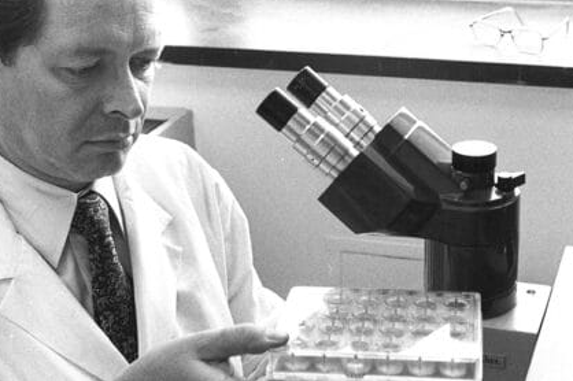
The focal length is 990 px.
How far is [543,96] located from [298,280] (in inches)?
30.2

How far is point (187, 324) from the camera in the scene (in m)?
1.51

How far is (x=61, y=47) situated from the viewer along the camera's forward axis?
123 cm

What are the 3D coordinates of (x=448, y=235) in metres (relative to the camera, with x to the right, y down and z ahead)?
(0.17, 0.05, 1.04)

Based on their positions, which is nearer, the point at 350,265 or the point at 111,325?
the point at 111,325

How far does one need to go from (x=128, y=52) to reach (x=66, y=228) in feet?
0.93

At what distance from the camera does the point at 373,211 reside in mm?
1010

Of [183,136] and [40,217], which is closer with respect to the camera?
[40,217]

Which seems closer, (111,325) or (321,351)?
(321,351)

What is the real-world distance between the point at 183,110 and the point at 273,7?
1.41 feet

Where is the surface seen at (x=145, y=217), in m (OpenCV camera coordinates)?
(-0.21, 0.04, 1.51)

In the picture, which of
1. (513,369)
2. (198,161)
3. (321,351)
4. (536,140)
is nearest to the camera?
(321,351)

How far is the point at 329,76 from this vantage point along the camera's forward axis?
2.26 meters

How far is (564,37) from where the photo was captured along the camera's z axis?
2.21 metres

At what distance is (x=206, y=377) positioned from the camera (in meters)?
0.95

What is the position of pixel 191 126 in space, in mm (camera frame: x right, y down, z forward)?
(-231, -155, 2418)

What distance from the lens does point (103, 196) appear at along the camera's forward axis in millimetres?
1478

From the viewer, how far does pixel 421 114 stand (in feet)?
7.32

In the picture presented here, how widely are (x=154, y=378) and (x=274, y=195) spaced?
145cm

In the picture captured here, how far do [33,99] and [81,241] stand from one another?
0.24 metres

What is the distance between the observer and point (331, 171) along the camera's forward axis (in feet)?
3.36

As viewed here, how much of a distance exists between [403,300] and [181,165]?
0.75 m

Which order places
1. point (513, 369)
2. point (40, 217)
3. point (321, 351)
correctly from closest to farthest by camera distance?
1. point (321, 351)
2. point (513, 369)
3. point (40, 217)
